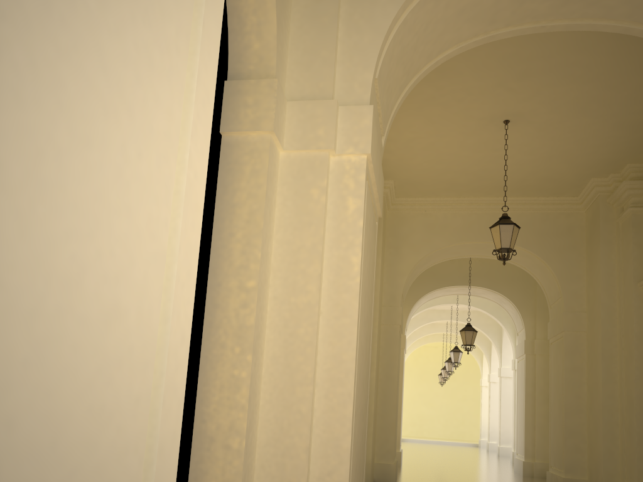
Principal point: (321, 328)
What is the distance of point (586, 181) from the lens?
37.8ft

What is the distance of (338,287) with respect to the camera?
4.35 metres

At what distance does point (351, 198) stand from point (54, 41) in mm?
3835

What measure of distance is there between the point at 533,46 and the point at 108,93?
820 cm

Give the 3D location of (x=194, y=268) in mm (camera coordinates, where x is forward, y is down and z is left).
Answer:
(1192, -131, 274)

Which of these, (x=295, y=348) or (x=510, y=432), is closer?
(x=295, y=348)

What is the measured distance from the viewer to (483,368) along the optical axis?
32720mm

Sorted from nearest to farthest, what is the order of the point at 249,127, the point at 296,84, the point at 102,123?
the point at 102,123 < the point at 249,127 < the point at 296,84

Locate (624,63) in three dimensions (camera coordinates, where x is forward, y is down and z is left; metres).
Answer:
(7.75, -3.74, -4.27)

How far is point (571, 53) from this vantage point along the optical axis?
7.61 metres

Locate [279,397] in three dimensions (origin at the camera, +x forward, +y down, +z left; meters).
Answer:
(4.19, 0.53, 0.32)

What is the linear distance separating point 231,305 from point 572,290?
33.8ft

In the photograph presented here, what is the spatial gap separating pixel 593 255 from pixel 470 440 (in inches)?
1057

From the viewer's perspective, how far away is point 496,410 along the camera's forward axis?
28628 mm

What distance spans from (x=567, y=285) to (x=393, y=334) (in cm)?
400

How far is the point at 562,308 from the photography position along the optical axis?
12.4 meters

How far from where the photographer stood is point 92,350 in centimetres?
83

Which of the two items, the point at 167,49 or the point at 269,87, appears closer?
the point at 167,49

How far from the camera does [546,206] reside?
492 inches

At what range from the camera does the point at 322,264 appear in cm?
436

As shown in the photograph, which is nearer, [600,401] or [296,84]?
[296,84]

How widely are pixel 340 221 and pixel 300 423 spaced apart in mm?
1642

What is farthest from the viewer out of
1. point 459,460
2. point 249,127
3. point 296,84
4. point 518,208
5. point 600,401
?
point 459,460
